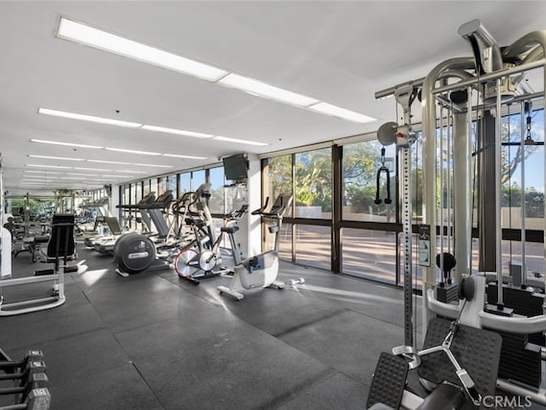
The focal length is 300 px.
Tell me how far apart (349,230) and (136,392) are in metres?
4.31

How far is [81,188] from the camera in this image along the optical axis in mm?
17785

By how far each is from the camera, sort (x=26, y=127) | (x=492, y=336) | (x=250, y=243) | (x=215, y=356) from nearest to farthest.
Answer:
(x=492, y=336) → (x=215, y=356) → (x=26, y=127) → (x=250, y=243)

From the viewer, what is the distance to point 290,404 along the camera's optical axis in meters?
1.97

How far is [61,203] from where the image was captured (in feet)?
44.8

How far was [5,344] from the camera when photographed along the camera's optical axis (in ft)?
8.90

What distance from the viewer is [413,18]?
1.95m

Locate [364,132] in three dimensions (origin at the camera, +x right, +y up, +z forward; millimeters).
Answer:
(1512, 1201, 5151)

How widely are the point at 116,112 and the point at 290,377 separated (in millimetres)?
3552

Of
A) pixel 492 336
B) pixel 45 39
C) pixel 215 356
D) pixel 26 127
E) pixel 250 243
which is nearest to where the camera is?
pixel 492 336

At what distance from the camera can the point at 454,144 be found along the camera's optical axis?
8.43ft

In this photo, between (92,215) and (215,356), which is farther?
(92,215)

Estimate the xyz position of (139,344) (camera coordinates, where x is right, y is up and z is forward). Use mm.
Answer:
(-1240, -1290, 2763)

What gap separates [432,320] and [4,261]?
257 inches

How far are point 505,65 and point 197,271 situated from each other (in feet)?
15.9

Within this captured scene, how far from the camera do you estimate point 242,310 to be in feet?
12.2

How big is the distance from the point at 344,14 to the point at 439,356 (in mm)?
2111

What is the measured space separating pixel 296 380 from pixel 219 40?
8.27 feet

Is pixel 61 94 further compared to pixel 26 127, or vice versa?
pixel 26 127

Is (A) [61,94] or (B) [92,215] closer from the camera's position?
(A) [61,94]

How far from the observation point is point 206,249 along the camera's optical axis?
222 inches

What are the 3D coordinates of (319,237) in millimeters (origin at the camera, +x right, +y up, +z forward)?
(910, -652, 6124)

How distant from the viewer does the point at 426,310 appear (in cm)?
221
